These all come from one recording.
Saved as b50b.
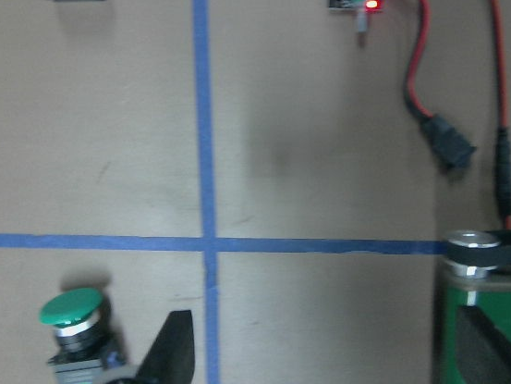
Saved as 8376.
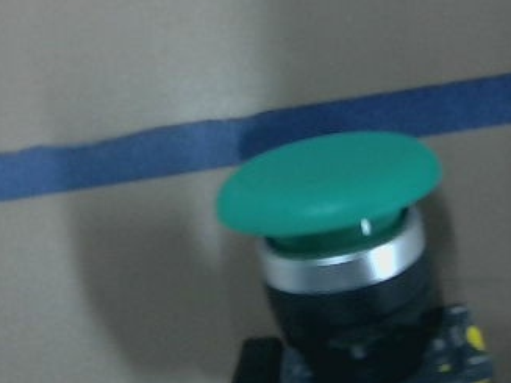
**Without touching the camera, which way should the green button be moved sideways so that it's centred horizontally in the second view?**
left

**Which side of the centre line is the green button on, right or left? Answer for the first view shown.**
left

